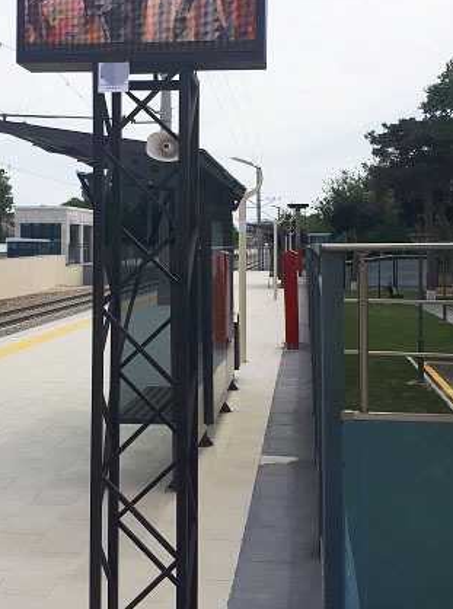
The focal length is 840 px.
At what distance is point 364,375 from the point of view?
4.07 m

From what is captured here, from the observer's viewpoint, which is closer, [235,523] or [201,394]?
[235,523]

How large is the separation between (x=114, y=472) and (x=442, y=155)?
3796 cm

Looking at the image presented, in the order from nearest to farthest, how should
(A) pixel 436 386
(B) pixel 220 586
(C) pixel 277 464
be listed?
(B) pixel 220 586
(C) pixel 277 464
(A) pixel 436 386

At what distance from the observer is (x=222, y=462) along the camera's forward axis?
8707 millimetres

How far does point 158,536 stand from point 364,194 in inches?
2147

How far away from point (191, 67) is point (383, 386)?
372 inches

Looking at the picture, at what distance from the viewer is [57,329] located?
21693 millimetres

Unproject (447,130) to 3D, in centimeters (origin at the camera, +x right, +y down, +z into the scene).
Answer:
(1065, -838, 4040)

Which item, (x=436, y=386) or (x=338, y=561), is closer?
(x=338, y=561)

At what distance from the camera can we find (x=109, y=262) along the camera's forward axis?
5.34 m

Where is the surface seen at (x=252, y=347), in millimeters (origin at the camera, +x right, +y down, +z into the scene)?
(556, 907, 18234)

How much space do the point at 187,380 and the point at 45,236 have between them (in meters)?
52.6

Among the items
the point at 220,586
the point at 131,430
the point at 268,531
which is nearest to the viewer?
the point at 220,586

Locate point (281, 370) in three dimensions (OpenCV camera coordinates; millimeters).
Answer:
(970, 1155, 15053)

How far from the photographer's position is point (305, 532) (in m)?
6.59

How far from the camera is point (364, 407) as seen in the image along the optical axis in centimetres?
406

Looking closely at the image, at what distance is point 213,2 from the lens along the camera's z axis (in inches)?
166

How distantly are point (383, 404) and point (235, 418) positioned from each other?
229cm

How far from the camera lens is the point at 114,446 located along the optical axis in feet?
15.3

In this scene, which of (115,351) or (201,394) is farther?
(201,394)

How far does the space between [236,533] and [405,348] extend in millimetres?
11729

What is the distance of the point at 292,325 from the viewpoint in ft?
58.2
